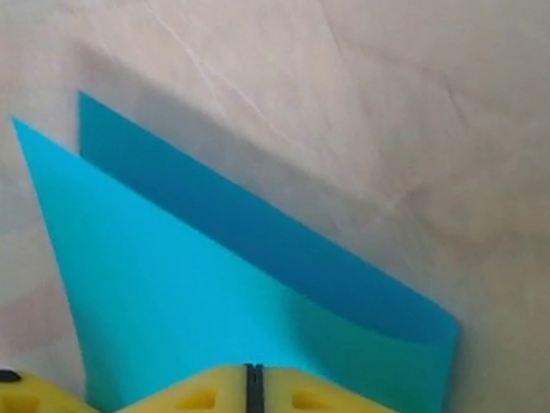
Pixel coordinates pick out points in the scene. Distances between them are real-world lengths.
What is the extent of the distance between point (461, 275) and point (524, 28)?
1.23 inches

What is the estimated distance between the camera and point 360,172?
0.089m

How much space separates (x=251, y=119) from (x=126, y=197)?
0.147 ft

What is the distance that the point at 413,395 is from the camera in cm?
9.4

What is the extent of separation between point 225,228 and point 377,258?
3.2 cm

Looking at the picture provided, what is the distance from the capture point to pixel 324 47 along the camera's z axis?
8.7 cm

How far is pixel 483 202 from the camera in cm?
7.8

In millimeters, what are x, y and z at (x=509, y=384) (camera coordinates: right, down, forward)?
(29, 22, 83)

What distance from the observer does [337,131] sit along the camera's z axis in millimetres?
90

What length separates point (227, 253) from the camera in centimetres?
11.5

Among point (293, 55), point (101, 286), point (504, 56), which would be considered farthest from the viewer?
point (101, 286)

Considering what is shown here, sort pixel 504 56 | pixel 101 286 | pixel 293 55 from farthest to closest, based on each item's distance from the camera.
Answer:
pixel 101 286
pixel 293 55
pixel 504 56

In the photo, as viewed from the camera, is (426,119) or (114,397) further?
(114,397)

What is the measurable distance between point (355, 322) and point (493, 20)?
4.8 cm

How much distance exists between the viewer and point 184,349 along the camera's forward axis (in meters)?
0.137

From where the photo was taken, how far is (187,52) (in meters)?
0.108

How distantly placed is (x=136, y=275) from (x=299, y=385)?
6.7 centimetres

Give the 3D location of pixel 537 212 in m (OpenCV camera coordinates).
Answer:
(0.029, 0.001, 0.073)

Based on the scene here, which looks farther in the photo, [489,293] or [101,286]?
[101,286]

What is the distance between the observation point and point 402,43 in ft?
0.258

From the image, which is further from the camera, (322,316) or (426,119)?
(322,316)

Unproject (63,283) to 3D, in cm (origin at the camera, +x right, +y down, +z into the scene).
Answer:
(-5.7, 2.0, 17.3)
